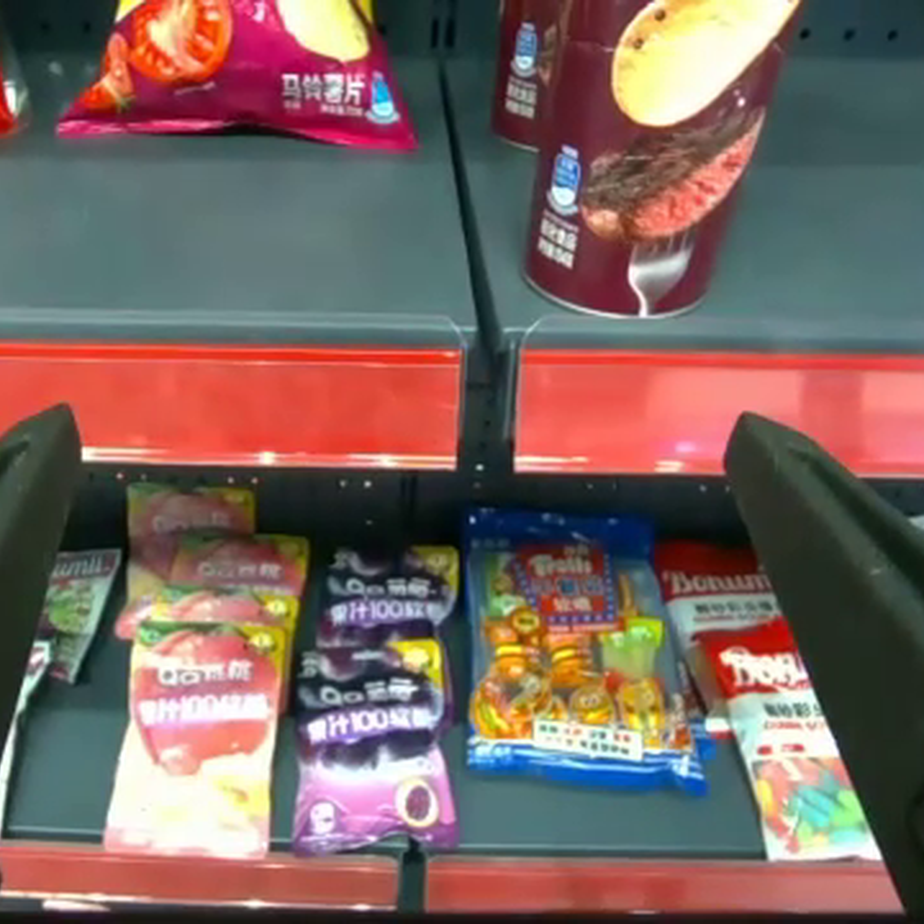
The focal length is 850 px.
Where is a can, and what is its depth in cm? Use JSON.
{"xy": [668, 62], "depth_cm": 23.3}
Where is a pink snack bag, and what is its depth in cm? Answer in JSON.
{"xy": [211, 62], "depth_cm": 36.9}
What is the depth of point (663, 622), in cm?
63.9
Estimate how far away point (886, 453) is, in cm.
27.9
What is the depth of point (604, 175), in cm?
25.8
